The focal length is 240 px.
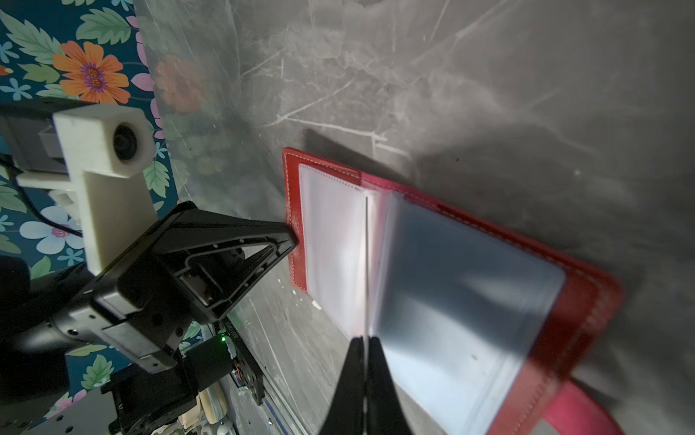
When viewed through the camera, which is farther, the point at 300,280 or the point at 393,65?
the point at 300,280

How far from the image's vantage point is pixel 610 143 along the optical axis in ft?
0.214

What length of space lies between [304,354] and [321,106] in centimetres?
21.9

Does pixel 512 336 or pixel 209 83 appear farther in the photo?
pixel 209 83

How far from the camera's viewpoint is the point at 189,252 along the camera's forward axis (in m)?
0.153

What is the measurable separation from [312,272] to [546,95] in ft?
0.510

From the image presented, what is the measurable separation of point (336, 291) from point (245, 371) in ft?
1.154

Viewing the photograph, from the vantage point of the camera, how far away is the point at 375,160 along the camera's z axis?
0.402 ft

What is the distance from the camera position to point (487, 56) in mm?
80

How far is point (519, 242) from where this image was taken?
8.4cm

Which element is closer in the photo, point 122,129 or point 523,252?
point 523,252

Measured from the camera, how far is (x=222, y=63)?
0.219m

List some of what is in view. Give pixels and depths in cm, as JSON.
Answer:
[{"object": "card holder", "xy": [294, 211], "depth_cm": 17.0}]

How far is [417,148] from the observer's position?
0.105 m

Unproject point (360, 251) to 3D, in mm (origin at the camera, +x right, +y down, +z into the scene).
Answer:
(-1, 21, 133)

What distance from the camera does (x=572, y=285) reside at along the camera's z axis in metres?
0.075

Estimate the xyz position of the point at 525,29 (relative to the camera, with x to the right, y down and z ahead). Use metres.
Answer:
(0.048, -0.050, 0.072)

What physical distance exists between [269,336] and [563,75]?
0.350 m
